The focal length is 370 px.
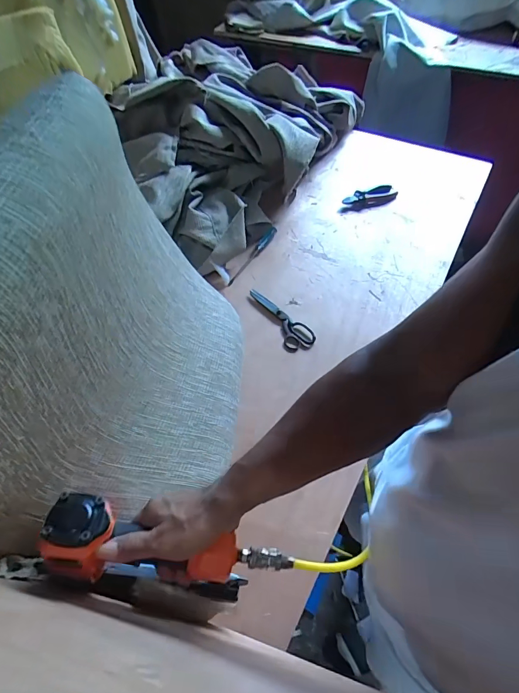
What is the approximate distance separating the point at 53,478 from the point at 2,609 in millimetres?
137

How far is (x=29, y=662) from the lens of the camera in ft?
0.668

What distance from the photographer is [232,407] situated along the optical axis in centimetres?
60.6

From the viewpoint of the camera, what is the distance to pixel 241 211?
2.801ft

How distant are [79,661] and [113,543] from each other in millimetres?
143

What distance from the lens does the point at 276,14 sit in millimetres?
1529

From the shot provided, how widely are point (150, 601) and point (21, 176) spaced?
466 millimetres

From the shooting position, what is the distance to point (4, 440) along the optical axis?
0.316 m

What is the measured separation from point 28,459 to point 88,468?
0.297 ft

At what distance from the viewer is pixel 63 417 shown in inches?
15.27

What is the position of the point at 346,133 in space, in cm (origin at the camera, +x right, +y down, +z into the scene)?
(28.1, -68.7, 119.4)

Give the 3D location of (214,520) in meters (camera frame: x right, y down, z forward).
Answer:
(-0.045, 0.174, 0.368)

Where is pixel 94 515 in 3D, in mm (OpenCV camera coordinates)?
(-168, 173, 377)

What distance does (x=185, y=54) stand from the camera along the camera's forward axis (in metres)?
1.146

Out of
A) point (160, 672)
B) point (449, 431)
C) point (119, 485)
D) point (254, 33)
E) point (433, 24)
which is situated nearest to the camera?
point (160, 672)

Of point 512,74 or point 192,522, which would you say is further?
point 512,74

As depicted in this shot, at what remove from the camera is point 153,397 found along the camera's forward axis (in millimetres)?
515

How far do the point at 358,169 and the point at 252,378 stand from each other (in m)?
0.723

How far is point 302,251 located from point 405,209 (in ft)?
1.048

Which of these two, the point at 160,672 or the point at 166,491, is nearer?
the point at 160,672

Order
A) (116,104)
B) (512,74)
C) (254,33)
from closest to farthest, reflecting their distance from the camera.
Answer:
(116,104)
(512,74)
(254,33)

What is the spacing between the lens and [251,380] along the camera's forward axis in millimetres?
699

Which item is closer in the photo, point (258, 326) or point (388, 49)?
point (258, 326)
